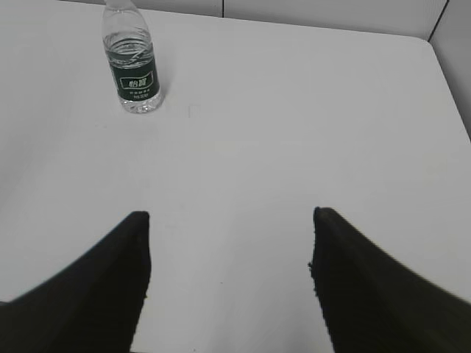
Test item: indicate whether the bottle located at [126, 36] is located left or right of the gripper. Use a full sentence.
Relative to the gripper, the bottle located at [126, 36] is on the left.

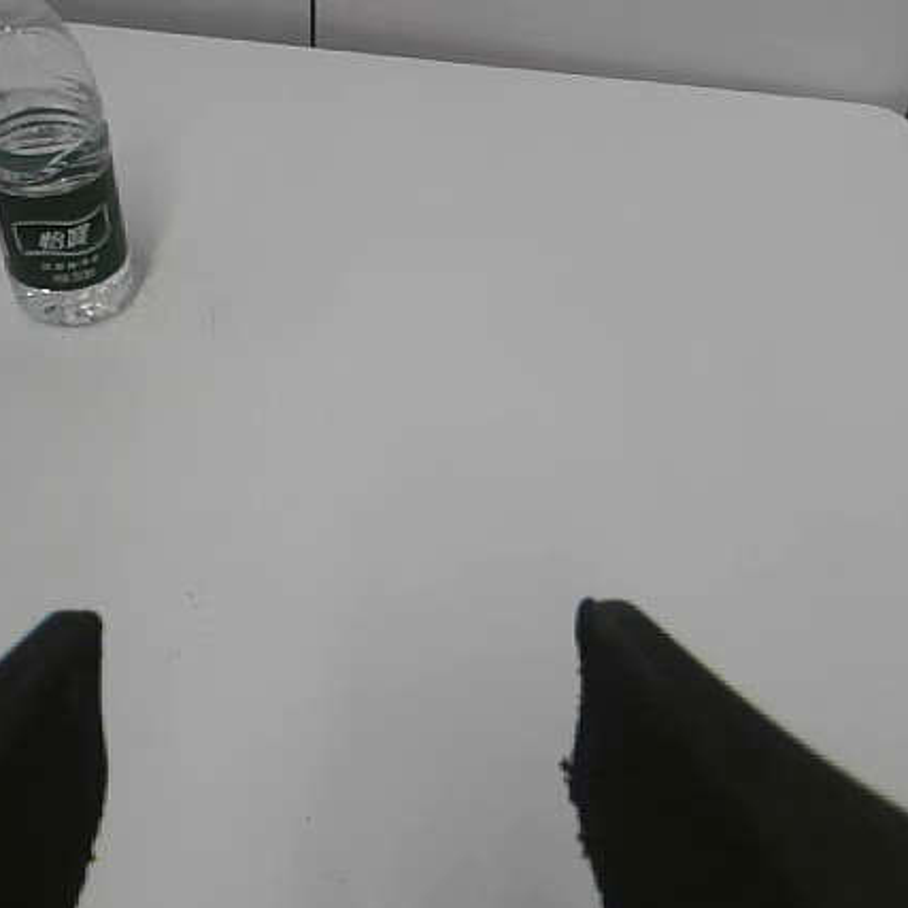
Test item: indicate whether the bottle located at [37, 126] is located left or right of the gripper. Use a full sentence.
Relative to the gripper, the bottle located at [37, 126] is on the left.

